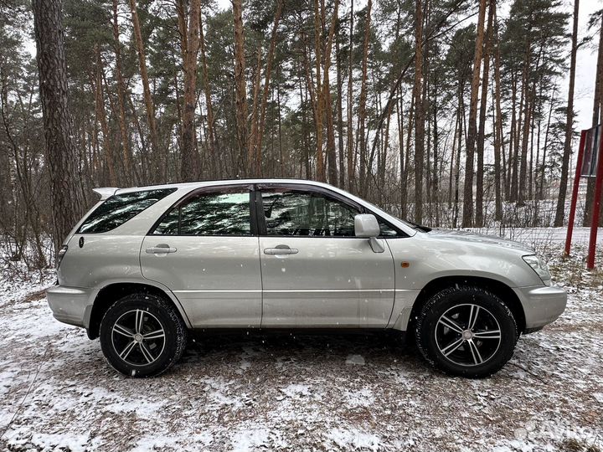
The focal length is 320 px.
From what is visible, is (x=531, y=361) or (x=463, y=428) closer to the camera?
(x=463, y=428)

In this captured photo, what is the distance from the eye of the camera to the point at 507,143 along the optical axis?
85.5ft

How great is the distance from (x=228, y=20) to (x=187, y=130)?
11.0m

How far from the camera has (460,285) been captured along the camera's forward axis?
109 inches

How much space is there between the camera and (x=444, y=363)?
2.74 meters

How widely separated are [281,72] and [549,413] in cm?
2056

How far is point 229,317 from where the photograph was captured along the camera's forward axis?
9.18 feet

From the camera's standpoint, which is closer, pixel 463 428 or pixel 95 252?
pixel 463 428

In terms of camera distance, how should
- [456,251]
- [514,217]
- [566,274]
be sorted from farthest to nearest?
[514,217]
[566,274]
[456,251]

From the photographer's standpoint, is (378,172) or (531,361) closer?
(531,361)

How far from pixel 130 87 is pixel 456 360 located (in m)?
23.3

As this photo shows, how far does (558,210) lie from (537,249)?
9.28 meters

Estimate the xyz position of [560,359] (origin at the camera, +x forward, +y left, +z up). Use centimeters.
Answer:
(306, -248, -128)

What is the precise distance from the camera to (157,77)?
17.9 m

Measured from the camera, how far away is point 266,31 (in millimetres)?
13797

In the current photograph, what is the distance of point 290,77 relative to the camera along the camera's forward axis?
804 inches

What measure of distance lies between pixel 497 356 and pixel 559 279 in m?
4.05

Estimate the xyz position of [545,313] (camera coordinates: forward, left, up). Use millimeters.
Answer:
(2699, -2061, -739)

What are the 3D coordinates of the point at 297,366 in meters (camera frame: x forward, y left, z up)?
(3.01, 0.04, -1.32)

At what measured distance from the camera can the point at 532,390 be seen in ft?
8.45

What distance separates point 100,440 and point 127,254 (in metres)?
1.34

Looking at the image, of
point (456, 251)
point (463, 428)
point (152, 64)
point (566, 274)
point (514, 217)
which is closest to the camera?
point (463, 428)

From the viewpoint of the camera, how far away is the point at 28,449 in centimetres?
206
